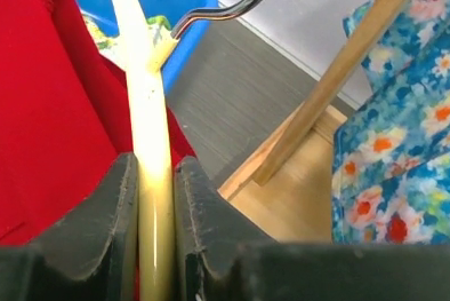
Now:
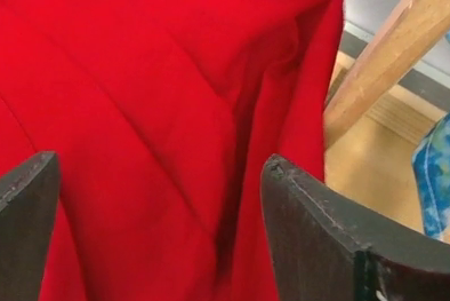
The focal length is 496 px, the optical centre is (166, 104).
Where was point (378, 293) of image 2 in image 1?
on the gripper
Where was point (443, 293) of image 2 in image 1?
on the gripper
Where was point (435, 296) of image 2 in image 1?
on the gripper
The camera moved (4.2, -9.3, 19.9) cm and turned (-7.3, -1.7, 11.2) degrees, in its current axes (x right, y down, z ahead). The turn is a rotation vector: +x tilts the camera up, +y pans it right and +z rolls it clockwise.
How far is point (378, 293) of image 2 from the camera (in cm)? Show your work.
In image 1: it moves with the camera, so can't triangulate
Estimated depth ≈ 6.8 cm
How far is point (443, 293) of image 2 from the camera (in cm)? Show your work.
In image 1: it moves with the camera, so can't triangulate
Estimated depth ≈ 5.2 cm
